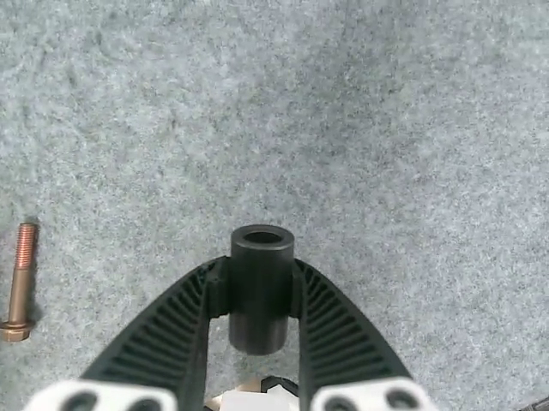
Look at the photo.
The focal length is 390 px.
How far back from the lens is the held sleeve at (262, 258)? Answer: The depth of the held sleeve at (262, 258) is 11.6 cm.
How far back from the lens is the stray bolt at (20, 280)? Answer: The depth of the stray bolt at (20, 280) is 24.8 cm.
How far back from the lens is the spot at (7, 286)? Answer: The depth of the spot at (7, 286) is 25.7 cm.
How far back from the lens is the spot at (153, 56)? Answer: The depth of the spot at (153, 56) is 25.3 cm.
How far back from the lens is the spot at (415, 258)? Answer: The depth of the spot at (415, 258) is 26.2 cm.
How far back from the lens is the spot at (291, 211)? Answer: The depth of the spot at (291, 211) is 25.9 cm.
